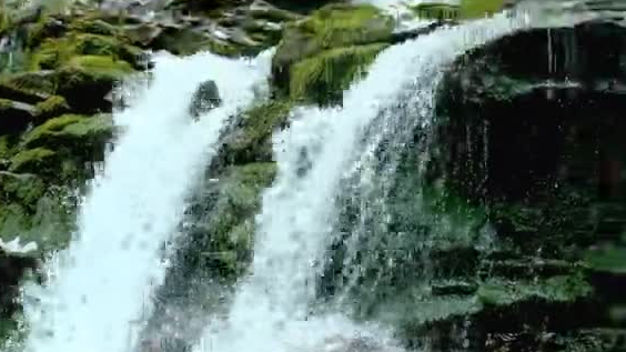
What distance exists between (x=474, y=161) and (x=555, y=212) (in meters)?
0.59

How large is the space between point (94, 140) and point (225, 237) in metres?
1.90

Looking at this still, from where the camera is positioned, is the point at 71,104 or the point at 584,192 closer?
the point at 584,192

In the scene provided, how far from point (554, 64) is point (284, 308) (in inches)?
89.1

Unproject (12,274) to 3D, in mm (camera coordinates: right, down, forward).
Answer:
(-2459, 809, 7570)

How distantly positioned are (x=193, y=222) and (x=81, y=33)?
3.60 meters

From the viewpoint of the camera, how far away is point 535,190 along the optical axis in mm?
5426

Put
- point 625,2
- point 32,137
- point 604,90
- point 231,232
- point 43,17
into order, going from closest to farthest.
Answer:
1. point 625,2
2. point 604,90
3. point 231,232
4. point 32,137
5. point 43,17

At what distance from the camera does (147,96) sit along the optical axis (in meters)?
8.47

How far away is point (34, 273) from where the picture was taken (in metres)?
7.47

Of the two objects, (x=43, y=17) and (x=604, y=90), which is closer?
(x=604, y=90)

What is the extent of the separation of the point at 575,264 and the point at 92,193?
14.1 ft

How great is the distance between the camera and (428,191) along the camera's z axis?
18.9 feet

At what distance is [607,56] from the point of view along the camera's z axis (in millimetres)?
5098

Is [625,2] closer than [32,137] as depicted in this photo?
Yes

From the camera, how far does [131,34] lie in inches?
384

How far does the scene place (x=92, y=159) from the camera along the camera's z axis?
7848 millimetres

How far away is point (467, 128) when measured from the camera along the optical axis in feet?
18.4

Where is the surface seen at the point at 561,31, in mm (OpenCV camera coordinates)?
(1352, -787, 5053)

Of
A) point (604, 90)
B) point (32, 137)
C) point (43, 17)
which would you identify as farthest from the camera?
point (43, 17)

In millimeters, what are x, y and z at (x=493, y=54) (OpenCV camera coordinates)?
(1066, -715, 5473)

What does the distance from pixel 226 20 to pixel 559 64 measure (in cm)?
567

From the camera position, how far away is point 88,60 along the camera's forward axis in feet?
28.7
